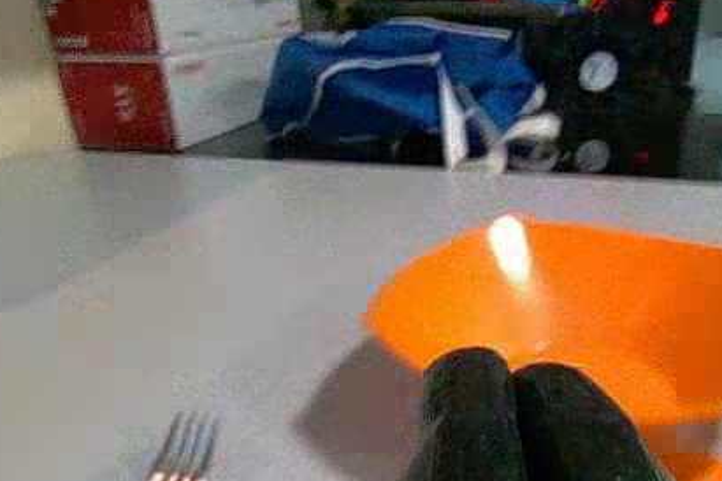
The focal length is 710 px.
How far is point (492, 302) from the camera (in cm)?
37.0
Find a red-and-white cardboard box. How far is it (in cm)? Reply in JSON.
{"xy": [157, 2], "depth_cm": 79.5}
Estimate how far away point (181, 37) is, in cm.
83.1
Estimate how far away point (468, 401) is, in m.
0.082
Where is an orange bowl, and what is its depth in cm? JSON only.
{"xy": [531, 279], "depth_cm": 38.1}
